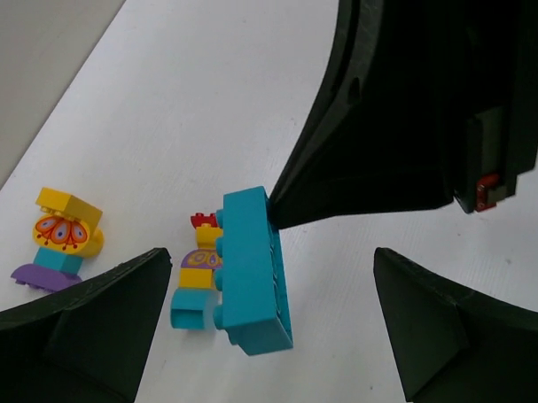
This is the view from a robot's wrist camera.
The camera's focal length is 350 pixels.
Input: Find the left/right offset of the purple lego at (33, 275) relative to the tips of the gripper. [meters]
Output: left by 0.251
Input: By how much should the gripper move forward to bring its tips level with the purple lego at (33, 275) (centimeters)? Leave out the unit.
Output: 9.6
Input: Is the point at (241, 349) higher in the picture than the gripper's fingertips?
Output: no
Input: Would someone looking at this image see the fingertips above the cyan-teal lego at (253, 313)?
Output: yes
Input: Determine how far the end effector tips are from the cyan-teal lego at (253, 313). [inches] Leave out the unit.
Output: 1.4
